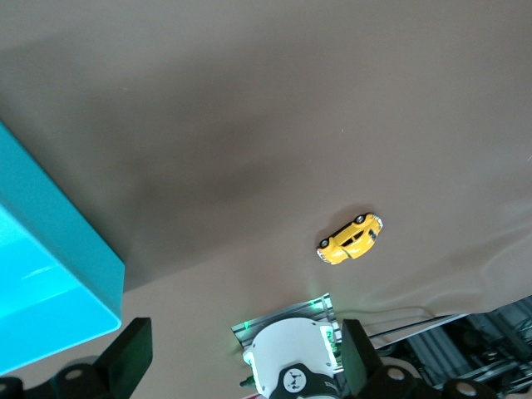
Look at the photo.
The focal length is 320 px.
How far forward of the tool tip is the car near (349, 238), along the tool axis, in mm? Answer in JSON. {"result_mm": 338}
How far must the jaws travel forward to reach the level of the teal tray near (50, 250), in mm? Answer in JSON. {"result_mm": 164}
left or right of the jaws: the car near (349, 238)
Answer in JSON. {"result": "right"}
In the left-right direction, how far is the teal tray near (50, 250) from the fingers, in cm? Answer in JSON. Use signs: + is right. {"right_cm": -21.5}
